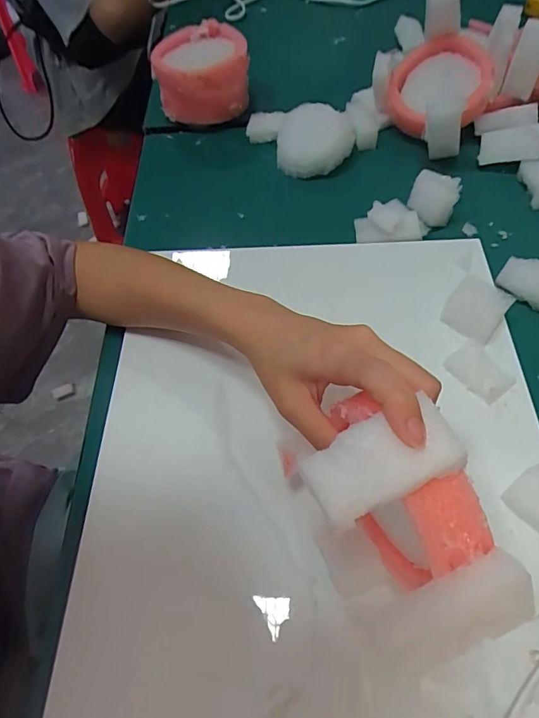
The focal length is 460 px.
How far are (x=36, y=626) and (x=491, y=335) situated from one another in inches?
16.98

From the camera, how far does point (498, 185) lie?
450 millimetres

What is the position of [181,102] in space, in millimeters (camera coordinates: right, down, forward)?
(-96, -280, 501)

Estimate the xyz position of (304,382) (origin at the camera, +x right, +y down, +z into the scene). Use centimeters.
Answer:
(1.8, 1.2, 24.0)

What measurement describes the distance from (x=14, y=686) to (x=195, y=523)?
0.216m

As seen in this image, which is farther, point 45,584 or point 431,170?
point 431,170

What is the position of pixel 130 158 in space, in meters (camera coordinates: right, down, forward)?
(-0.320, -0.461, 1.059)

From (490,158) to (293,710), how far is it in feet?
1.569

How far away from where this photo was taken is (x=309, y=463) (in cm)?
17.8

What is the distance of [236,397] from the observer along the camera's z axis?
1.099 ft

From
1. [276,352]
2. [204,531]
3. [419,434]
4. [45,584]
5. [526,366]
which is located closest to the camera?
[419,434]

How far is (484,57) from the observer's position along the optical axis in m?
0.453

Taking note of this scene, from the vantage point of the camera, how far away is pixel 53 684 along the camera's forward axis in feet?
0.797

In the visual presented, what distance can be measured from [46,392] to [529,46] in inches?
47.63

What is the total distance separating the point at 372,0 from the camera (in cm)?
69.0

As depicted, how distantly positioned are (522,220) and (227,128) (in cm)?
32.3

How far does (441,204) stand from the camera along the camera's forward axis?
1.367 feet

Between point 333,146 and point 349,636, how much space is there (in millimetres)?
433

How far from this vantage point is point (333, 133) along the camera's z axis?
0.475 meters

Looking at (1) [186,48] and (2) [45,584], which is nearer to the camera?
(2) [45,584]

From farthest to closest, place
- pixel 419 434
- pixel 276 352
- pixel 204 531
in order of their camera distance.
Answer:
1. pixel 204 531
2. pixel 276 352
3. pixel 419 434

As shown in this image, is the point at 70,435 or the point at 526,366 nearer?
the point at 526,366

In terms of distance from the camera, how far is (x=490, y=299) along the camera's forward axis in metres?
0.346
